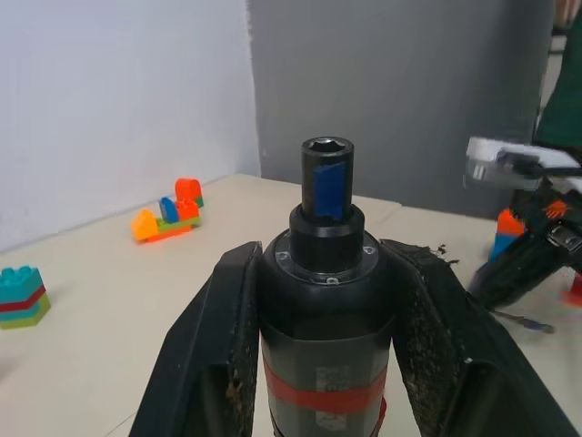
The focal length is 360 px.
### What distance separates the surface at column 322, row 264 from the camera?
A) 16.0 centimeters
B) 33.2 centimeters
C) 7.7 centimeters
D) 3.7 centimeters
C

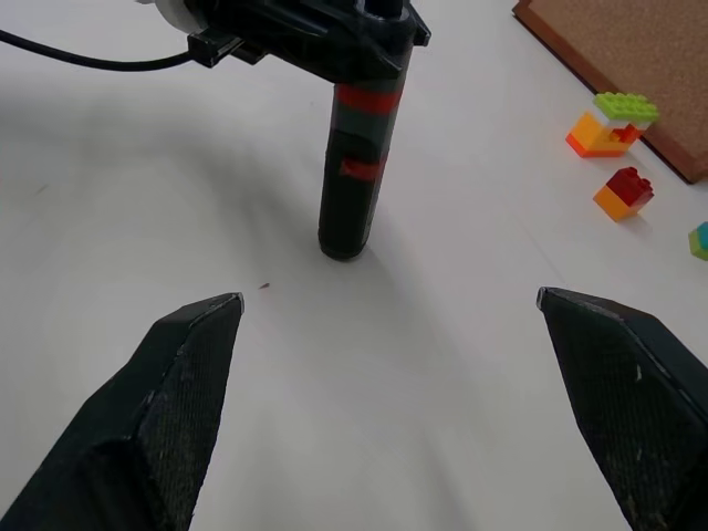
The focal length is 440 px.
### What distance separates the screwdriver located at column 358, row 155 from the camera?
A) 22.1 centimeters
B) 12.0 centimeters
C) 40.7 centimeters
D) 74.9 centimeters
A

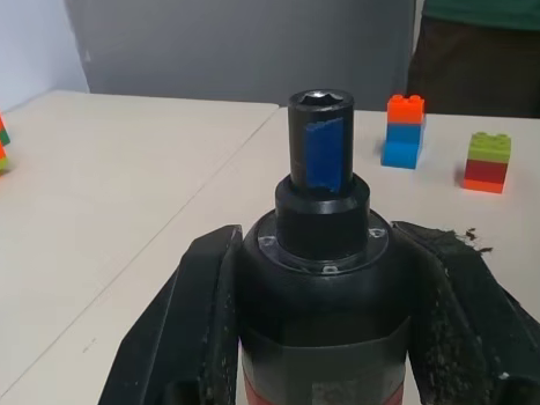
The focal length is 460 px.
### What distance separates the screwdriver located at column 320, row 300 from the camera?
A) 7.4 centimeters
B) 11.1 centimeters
A

